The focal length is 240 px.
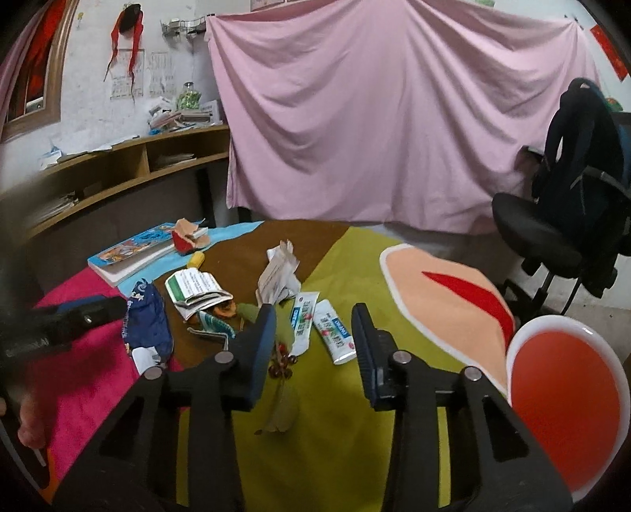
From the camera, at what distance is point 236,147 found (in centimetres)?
98.3

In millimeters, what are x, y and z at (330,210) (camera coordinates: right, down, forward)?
(86, -176, 1058)

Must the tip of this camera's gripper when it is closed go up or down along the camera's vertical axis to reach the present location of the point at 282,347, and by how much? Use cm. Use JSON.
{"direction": "down", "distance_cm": 3.1}

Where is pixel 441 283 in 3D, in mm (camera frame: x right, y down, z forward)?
(135, 34, 224)

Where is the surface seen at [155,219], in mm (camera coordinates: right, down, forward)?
(-801, -159, 1062)

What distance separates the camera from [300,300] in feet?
0.709

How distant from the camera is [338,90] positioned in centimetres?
80.5

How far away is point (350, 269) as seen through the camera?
24.9 centimetres

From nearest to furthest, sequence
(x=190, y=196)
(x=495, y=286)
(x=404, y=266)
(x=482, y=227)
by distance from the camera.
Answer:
(x=404, y=266) → (x=482, y=227) → (x=495, y=286) → (x=190, y=196)

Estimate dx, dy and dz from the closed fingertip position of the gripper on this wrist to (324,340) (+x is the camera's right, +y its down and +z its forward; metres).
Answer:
(0.009, 0.032, 0.045)

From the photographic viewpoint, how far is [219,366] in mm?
71

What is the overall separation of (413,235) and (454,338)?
2.989ft

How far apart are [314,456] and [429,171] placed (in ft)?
3.167

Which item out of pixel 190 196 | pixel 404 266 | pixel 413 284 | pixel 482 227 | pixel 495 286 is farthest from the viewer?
pixel 190 196

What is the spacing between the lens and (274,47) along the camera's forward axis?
2.510 feet

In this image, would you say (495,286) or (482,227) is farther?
(495,286)

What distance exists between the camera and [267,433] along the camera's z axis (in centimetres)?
10.7

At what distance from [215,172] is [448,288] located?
4.348 feet

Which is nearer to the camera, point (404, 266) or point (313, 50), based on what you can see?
point (404, 266)

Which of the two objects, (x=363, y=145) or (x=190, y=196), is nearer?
(x=363, y=145)

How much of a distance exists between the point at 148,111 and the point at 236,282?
1192 mm

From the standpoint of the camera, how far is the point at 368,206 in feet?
3.310

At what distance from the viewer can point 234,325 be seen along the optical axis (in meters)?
0.188

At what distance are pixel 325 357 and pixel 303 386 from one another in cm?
2.9

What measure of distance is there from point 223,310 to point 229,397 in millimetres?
143

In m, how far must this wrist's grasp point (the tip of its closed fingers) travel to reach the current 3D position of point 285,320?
0.059

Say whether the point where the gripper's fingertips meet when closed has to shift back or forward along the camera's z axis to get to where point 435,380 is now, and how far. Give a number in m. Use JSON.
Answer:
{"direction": "back", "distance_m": 0.062}
